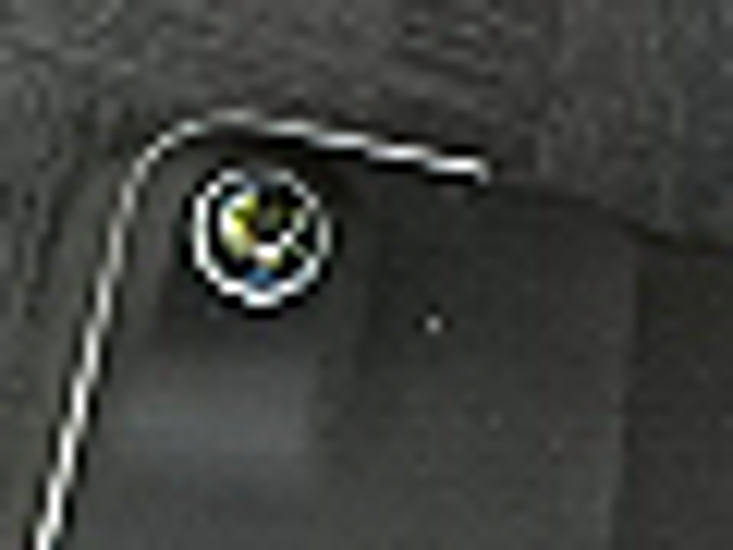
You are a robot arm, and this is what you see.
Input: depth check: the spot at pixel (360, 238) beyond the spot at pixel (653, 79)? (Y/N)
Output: N.
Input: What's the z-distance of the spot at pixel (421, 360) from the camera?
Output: 455 millimeters.
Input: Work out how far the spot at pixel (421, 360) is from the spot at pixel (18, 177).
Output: 358 millimeters.
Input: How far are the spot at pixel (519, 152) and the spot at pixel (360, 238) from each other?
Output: 358 millimeters.
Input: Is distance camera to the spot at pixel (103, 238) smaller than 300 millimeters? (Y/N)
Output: N.
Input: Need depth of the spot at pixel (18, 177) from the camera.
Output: 704 millimeters.
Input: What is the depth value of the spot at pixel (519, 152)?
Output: 798 millimeters.
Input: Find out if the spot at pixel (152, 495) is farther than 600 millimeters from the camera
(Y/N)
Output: N.
